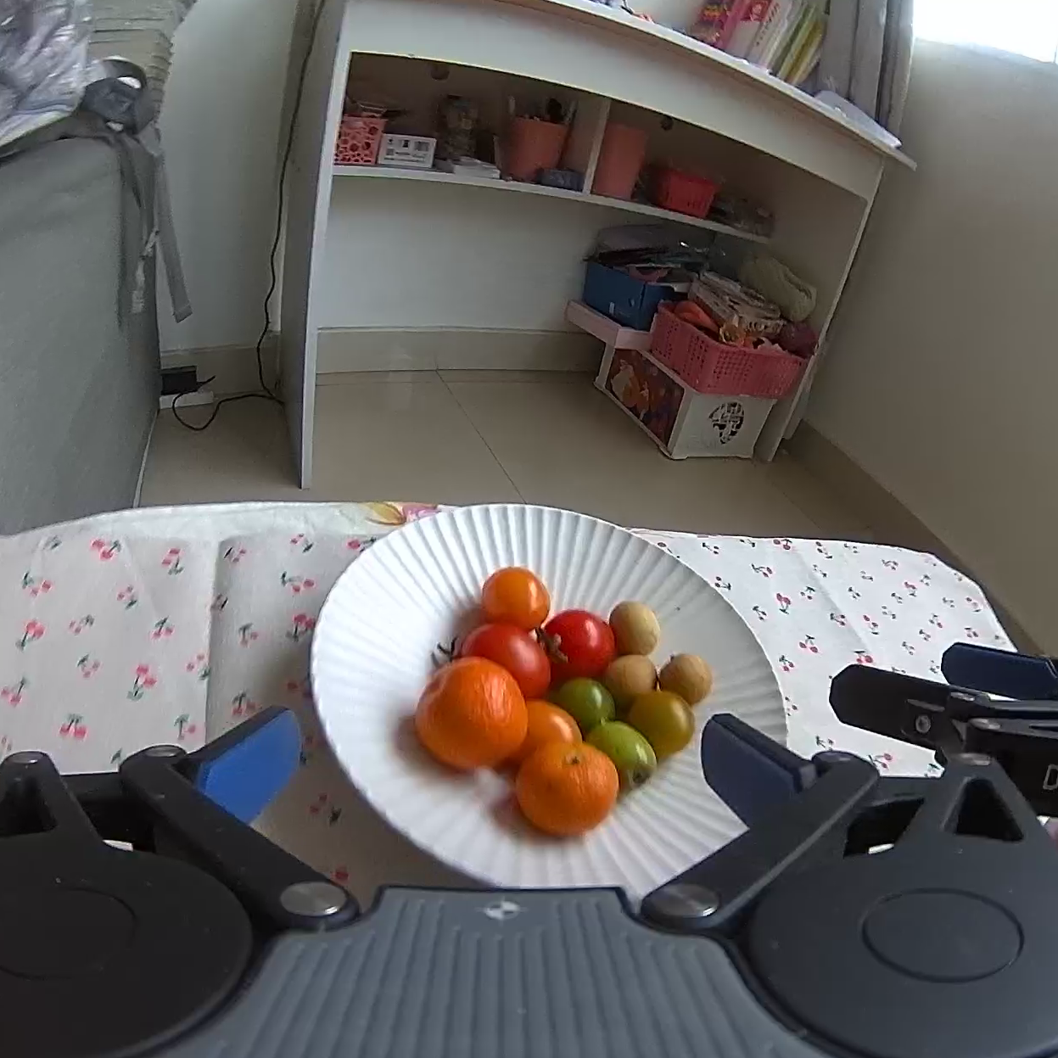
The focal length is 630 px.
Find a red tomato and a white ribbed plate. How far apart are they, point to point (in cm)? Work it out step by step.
Red tomato: pixel (499, 642), depth ≈ 26.5 cm
White ribbed plate: pixel (400, 604), depth ≈ 28.7 cm
Offset across the image ≈ 4.8 cm
Depth offset = 28.7 - 26.5 = 2.2 cm
Straight-line distance = √(offset across the image² + depth offset²) = √(4.8² + 2.2²) = 5.3 cm
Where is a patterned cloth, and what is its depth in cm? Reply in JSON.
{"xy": [84, 642], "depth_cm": 26.4}
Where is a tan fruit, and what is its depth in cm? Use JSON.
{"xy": [687, 677], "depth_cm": 27.2}
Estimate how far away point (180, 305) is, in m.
0.648
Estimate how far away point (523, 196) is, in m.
1.110
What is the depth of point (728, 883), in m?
0.062
